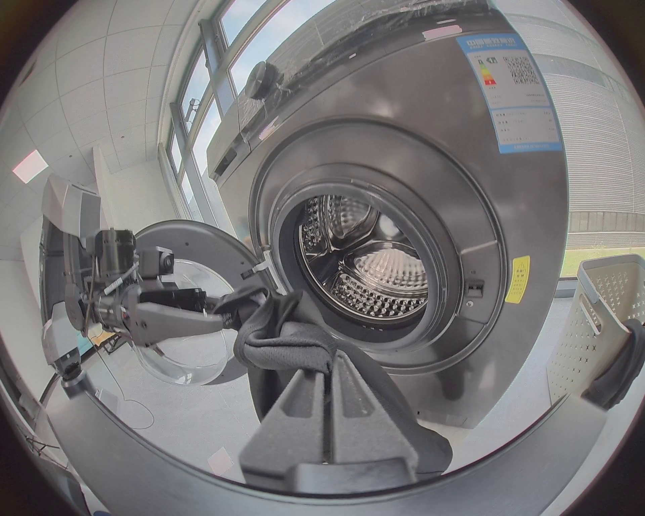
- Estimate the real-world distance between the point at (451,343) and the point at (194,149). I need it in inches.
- 122.0 in or so.
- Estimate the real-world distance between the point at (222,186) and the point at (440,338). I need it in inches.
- 21.3 in or so.
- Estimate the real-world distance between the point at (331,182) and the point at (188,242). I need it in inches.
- 12.8 in or so.
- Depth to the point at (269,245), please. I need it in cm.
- Depth: 38.1 cm.
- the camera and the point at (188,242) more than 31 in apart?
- No
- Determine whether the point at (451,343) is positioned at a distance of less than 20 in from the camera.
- Yes
